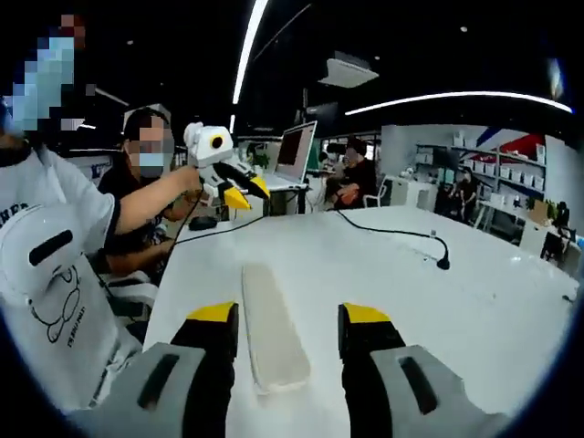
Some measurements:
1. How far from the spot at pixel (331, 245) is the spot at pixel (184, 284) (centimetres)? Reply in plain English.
In the real scene, the spot at pixel (184, 284) and the spot at pixel (331, 245) are separated by 36.5 cm, point to point.
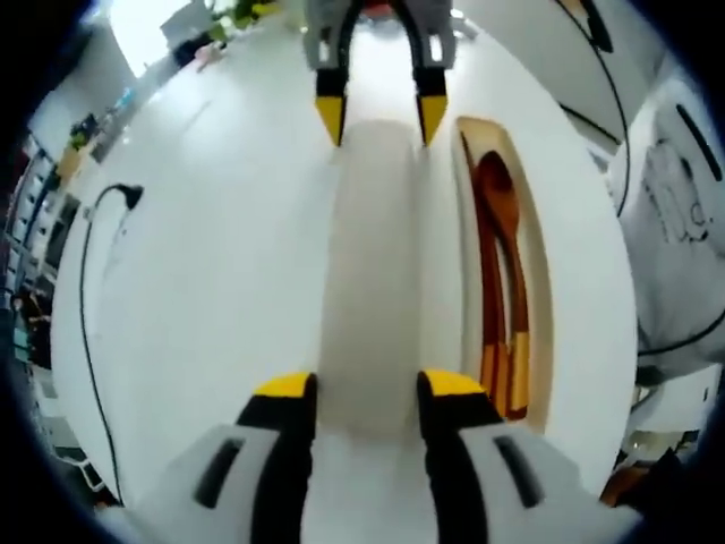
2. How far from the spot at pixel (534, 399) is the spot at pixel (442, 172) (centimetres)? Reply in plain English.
In the real scene, the spot at pixel (442, 172) and the spot at pixel (534, 399) are separated by 17.0 cm, point to point.
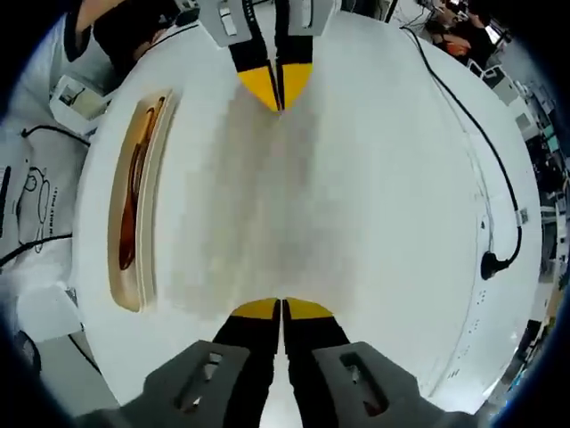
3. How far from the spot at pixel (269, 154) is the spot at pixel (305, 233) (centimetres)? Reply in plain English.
In the real scene, the spot at pixel (305, 233) and the spot at pixel (269, 154) are separated by 7.3 cm, point to point.
